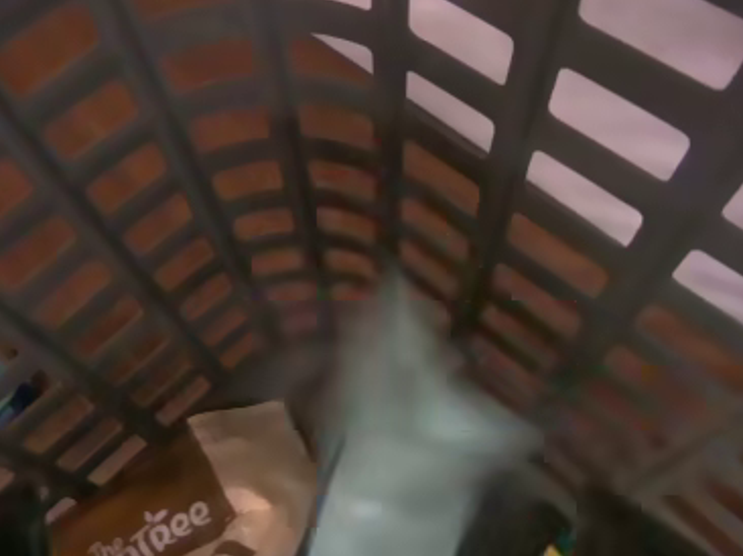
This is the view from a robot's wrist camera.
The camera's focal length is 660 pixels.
To face the brown-and-white snack bag at 175,550 head-on, the hand should translate 1.9 in to the left and 4.7 in down.
Along the tool axis, the brown-and-white snack bag at 175,550 sits beyond the tool tip by 4.0 in.
